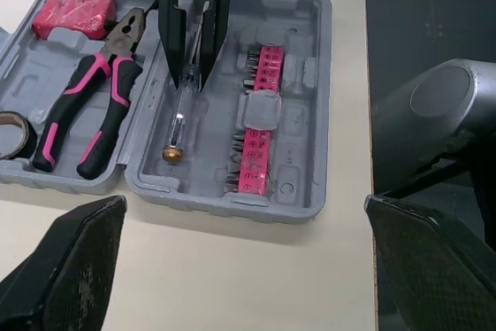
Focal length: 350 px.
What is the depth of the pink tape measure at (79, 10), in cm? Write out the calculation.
Actual size ≈ 6.2 cm
Opposite edges: (40, 10), (116, 11)
Size in pixels = √((116 - 40)² + (11 - 10)²) = 76 px
Depth = focal length · actual size / size in pixels = 350 · 6.2 / 76 = 28.6 cm
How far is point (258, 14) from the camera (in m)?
0.286
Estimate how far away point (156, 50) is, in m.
0.260
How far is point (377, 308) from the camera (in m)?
0.189
